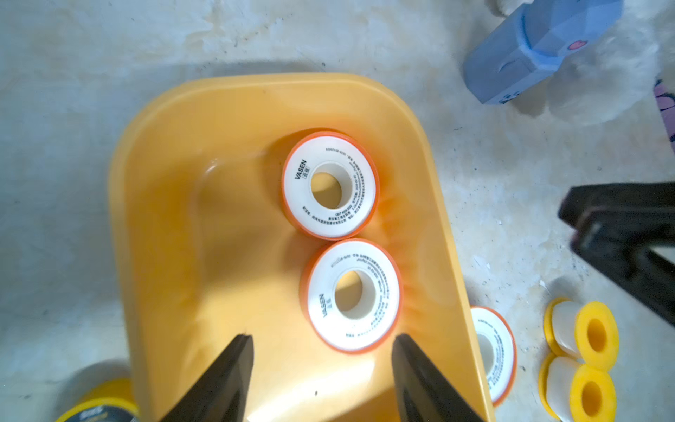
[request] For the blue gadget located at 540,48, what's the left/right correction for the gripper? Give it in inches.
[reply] 6.8 in right to line up with the blue gadget located at 540,48.
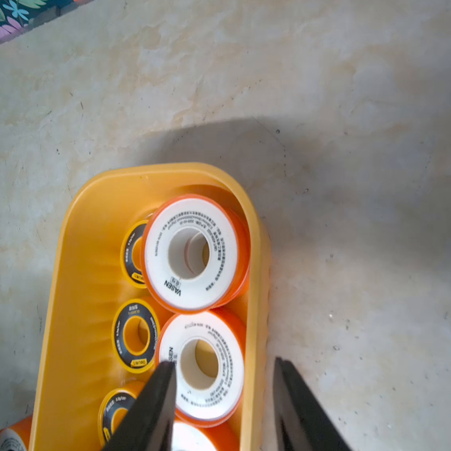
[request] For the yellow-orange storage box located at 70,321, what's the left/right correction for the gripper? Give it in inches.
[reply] 4.5 in left to line up with the yellow-orange storage box located at 70,321.
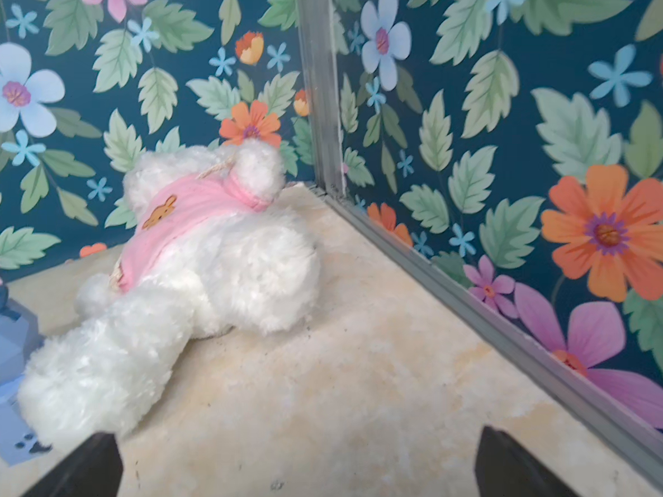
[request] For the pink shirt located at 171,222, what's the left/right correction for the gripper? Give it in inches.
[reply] 3.5 in left to line up with the pink shirt located at 171,222.
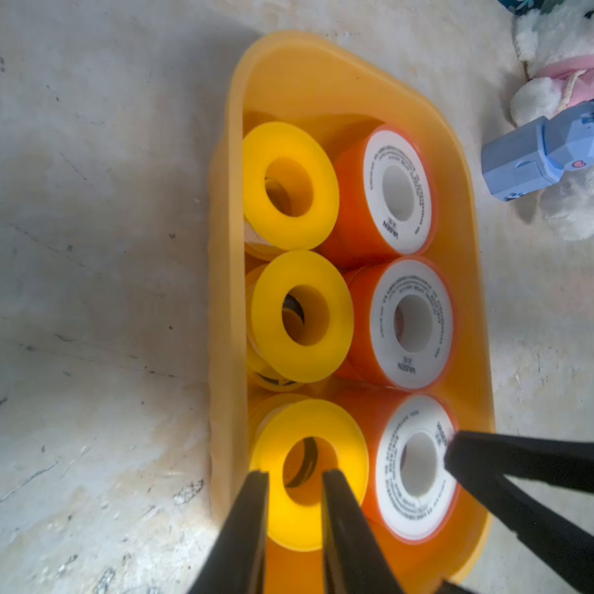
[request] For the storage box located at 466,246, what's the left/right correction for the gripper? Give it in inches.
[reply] 4.0 in right to line up with the storage box located at 466,246.
